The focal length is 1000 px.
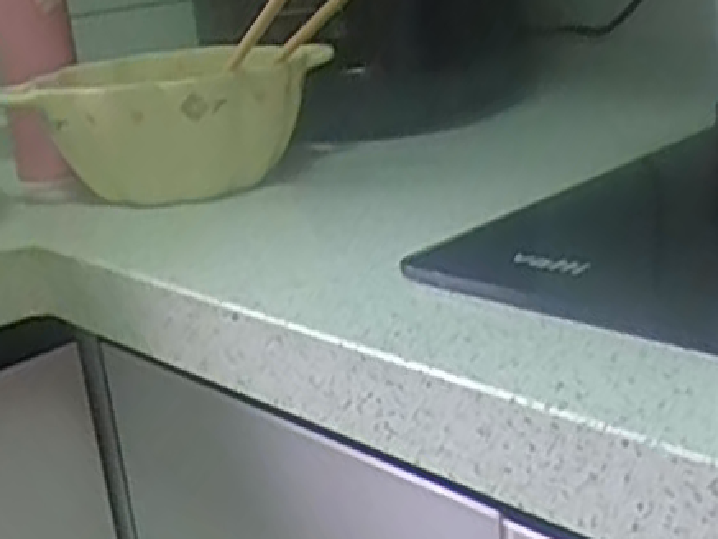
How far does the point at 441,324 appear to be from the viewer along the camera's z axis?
0.437 meters

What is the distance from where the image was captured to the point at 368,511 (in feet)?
1.758

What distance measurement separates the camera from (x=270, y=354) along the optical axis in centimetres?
47.0

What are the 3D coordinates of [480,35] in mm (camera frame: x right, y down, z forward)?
(106, -205, 876)

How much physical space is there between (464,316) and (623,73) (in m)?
0.609

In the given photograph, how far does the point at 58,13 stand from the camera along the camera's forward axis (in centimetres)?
74.2

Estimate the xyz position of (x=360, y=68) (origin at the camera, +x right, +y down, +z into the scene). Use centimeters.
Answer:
(0.1, -15.9, 79.4)

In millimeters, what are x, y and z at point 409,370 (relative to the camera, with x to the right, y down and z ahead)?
(20, 41, 403)

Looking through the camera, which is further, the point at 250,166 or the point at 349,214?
the point at 250,166

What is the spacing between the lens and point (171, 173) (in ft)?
2.164

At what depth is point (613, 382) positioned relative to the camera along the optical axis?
14.60 inches

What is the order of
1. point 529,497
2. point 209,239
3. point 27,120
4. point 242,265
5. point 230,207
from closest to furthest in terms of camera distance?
point 529,497, point 242,265, point 209,239, point 230,207, point 27,120

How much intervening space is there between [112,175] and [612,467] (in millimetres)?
428

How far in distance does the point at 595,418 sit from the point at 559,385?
0.093 feet

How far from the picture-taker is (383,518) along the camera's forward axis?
1.738 feet

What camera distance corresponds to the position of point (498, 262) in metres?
0.482

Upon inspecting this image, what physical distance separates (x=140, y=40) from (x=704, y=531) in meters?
0.696

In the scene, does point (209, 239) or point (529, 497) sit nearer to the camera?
point (529, 497)

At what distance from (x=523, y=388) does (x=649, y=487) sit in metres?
0.060

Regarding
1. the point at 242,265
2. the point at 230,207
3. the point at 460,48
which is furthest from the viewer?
the point at 460,48

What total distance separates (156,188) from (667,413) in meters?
0.418

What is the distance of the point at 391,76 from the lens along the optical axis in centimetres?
81.0

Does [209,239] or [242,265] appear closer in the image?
[242,265]
